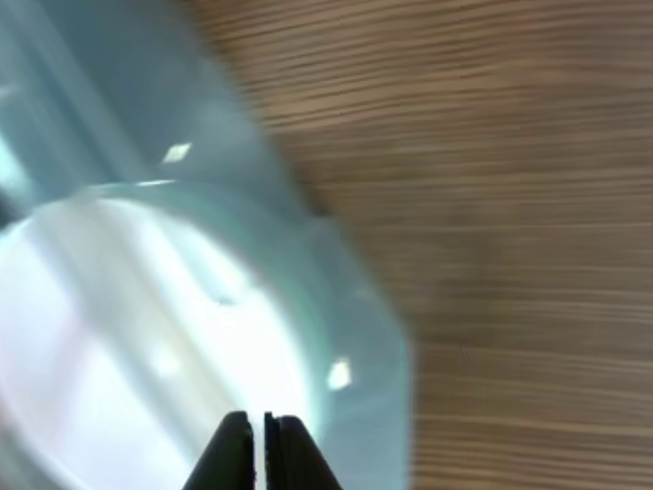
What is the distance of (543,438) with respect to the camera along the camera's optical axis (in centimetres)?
23.7

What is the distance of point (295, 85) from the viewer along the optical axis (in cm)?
21.3

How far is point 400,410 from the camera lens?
24.9 centimetres

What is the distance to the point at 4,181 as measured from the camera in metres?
0.243

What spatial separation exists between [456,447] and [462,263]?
79 mm

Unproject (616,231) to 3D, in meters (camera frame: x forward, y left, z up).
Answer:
(0.203, -0.092, 0.004)

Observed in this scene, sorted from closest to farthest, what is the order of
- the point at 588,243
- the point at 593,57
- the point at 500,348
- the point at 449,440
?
the point at 593,57, the point at 588,243, the point at 500,348, the point at 449,440

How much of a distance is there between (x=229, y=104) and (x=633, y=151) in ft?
0.441

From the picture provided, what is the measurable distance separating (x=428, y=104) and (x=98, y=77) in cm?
12.7

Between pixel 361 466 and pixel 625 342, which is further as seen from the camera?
pixel 361 466

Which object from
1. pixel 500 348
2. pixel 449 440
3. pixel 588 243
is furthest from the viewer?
pixel 449 440

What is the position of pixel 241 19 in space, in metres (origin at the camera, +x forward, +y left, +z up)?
(0.209, 0.030, 0.079)

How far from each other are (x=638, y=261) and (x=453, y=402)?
8.4 centimetres

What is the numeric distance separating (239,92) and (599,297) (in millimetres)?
143

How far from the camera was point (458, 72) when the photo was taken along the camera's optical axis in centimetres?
19.7

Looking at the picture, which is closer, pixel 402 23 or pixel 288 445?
pixel 288 445

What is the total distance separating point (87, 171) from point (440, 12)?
14.8cm

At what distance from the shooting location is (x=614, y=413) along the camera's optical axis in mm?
226

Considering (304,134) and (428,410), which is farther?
(428,410)

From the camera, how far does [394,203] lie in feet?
0.718

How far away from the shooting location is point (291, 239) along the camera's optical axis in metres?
0.232

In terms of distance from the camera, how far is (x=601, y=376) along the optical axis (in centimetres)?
22.2

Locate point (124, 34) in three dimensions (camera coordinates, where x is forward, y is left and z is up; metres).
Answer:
(0.222, 0.077, 0.080)
